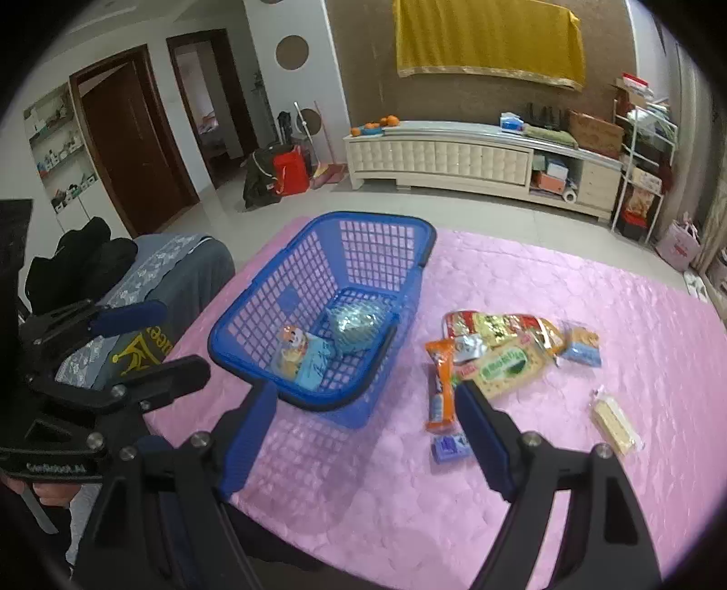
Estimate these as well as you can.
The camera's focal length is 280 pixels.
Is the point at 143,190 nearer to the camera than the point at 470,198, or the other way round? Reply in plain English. Of the point at 143,190 and the point at 470,198, the one nearer the lens is the point at 470,198.
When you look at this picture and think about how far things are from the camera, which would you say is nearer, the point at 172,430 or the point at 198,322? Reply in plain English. Looking at the point at 172,430 and the point at 198,322, the camera sits closer to the point at 172,430.
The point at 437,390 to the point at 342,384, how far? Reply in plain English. The vector from the point at 437,390 to the point at 342,384 has a length of 11.5 centimeters.
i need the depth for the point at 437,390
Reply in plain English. The image puts the point at 437,390 at a depth of 28.6 centimeters.
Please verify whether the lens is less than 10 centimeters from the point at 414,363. No
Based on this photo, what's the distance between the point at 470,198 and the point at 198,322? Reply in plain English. The distance of the point at 470,198 from the point at 198,322 is about 152.9 centimeters.
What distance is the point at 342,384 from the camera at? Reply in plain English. The point at 342,384 is at a depth of 32.9 centimeters.
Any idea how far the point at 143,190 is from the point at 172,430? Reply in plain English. Measured in 3D, the distance from the point at 143,190 to the point at 172,430 is 277.4 centimeters.
